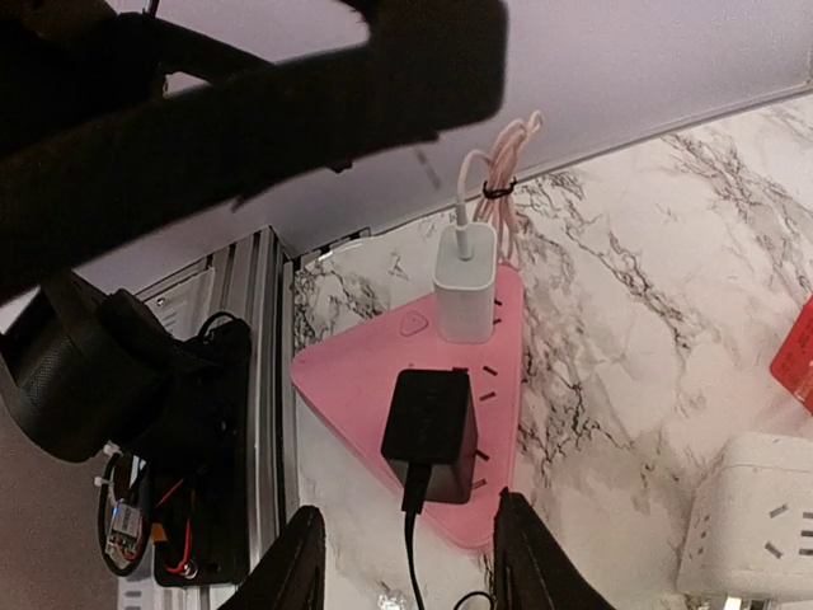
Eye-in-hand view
**Question:** Using the camera's axis convention (x forward, y left, z up), give the vector in metres that goes from the gripper's fingertips to the white cube adapter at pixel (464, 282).
**Answer:** (0.093, -0.028, 0.060)

**Question:** Relative to the camera, what is the 3D location of the pink power strip? Give three values in metres along the axes x forward, y left, z up.
**Answer:** (0.212, 0.024, -0.036)

